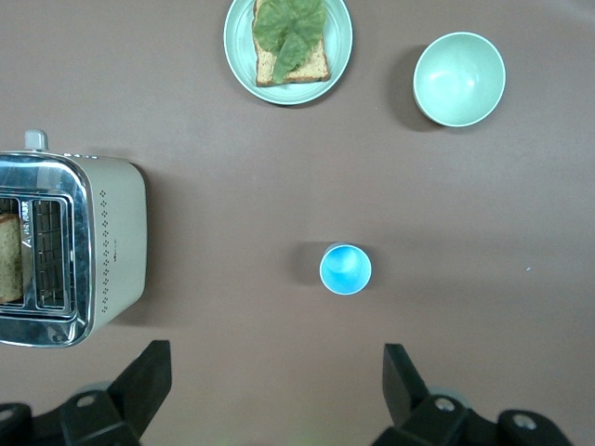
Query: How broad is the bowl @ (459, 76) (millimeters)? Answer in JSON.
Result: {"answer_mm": 133}
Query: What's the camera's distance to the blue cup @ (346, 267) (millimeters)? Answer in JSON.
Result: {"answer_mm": 606}
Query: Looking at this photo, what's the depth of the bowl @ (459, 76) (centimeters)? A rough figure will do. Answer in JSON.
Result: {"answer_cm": 57}
